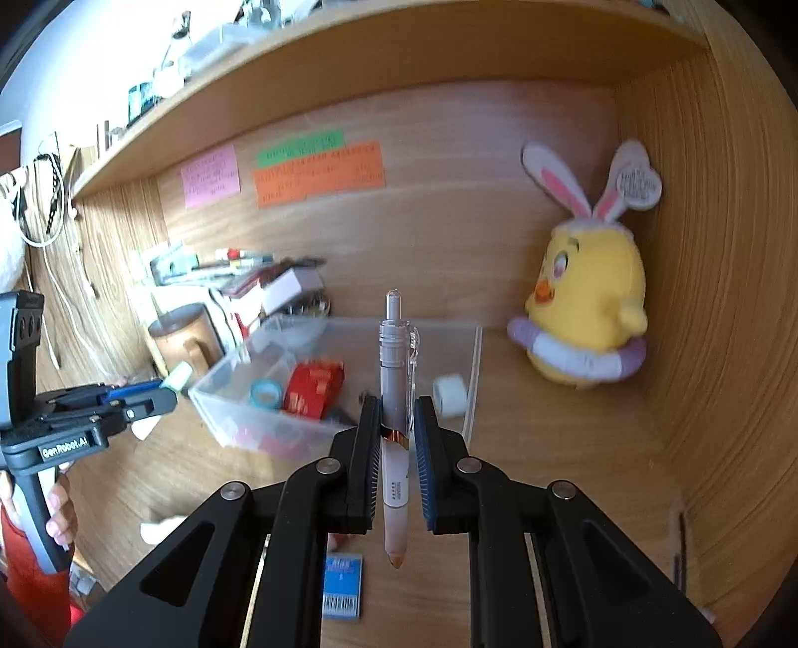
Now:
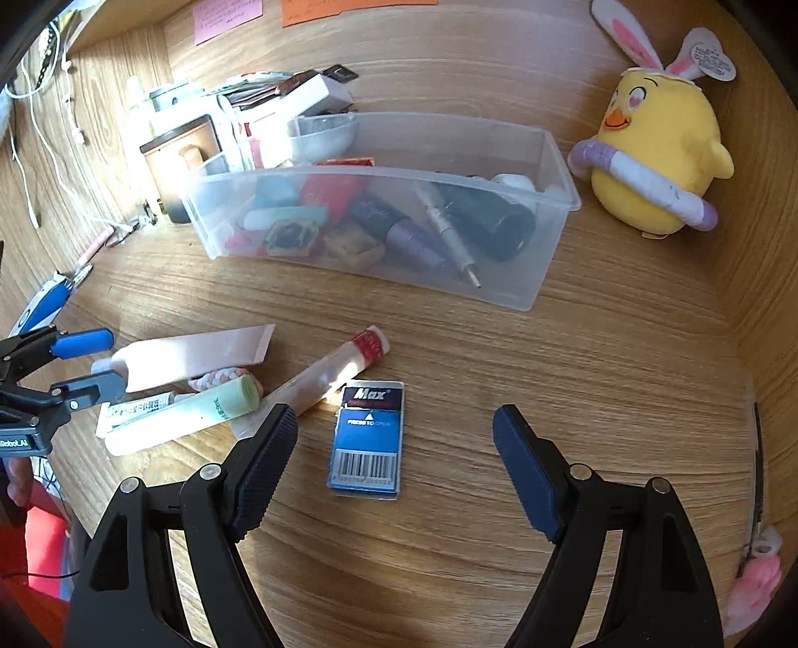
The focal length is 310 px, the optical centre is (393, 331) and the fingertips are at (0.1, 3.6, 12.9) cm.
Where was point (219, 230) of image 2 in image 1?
[225, 426]
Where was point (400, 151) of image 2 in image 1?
[363, 350]
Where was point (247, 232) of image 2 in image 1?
[248, 429]
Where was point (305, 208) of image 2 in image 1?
[292, 414]
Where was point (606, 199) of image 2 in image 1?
[539, 368]
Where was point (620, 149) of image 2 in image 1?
[543, 328]
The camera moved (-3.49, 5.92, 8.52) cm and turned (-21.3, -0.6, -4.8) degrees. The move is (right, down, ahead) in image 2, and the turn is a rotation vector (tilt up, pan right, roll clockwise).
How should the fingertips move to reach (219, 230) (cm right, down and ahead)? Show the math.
Same point in image 1: (225, 426)
Lens distortion: too large to triangulate
Depth by eye: about 20.2 cm
Right of the camera: about -13.4 cm
Down from the camera: about -7.8 cm
Offset = (right, down, depth) - fingertips = (-13.4, -7.8, 20.2) - (0.1, 3.6, 12.9) = (-13.5, -11.4, 7.3) cm
Is that point where the fingertips would close? no
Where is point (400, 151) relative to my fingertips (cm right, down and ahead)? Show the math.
Same point in image 1: (363, 350)
Lens distortion: too large to triangulate
Depth by eye: about 25.9 cm
Right of the camera: about 0.7 cm
Down from the camera: about -17.2 cm
Offset = (right, down, depth) - fingertips = (0.7, -17.2, 25.9) - (0.1, 3.6, 12.9) = (0.6, -20.8, 13.0) cm
Is that point where the fingertips would close? no
